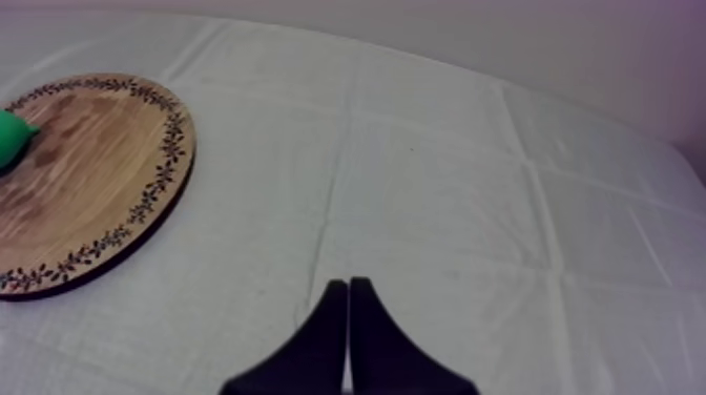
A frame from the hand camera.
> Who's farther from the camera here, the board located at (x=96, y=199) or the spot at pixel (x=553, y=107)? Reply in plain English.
The spot at pixel (x=553, y=107) lies farther out.
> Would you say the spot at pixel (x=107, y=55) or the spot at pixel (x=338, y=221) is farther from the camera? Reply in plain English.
The spot at pixel (x=107, y=55) is farther.
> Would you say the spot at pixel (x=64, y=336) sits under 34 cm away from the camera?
yes
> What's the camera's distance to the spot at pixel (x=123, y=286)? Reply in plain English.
The camera is 25.7 cm from the spot at pixel (x=123, y=286).
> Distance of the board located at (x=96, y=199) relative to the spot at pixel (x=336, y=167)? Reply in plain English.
Close to 22.8 cm.
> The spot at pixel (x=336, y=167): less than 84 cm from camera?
yes
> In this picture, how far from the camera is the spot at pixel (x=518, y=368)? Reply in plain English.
It's roughly 28.3 cm from the lens.
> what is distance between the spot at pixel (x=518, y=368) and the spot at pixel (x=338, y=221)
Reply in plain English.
Roughly 19.3 cm in a straight line.
